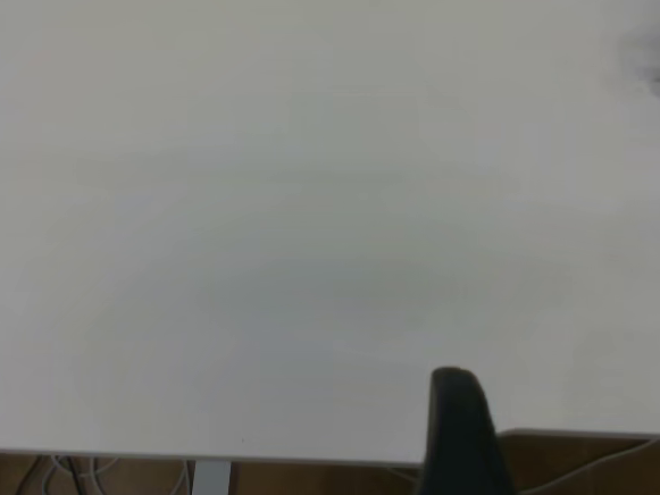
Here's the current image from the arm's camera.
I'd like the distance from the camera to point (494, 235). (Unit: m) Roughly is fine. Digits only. 0.53
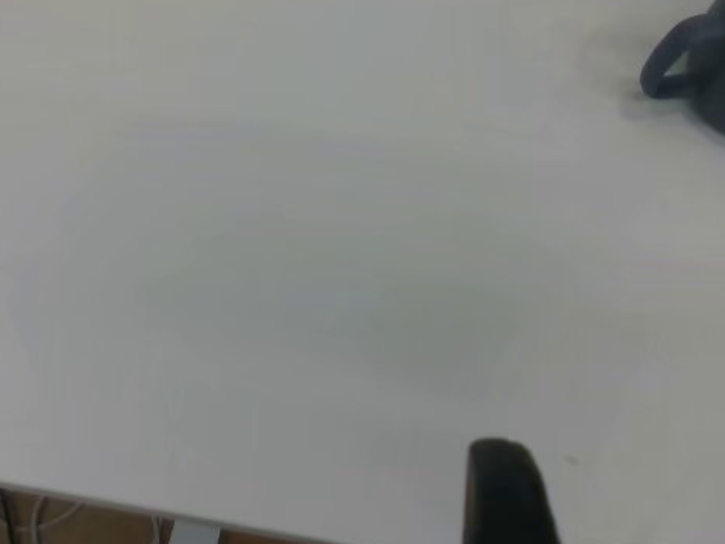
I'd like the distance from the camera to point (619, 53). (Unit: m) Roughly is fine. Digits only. 0.59
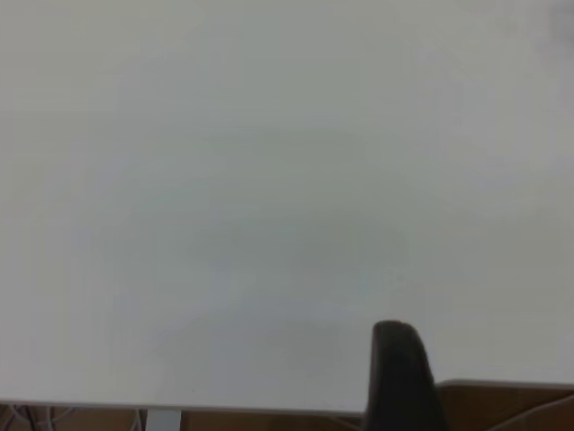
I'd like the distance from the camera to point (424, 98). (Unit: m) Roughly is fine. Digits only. 0.57
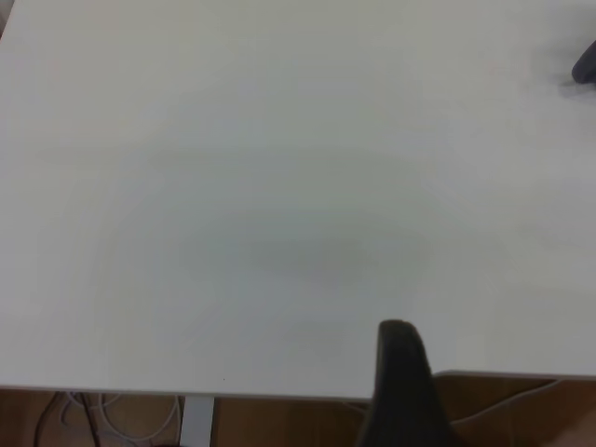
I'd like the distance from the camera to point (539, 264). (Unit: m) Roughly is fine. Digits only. 0.50
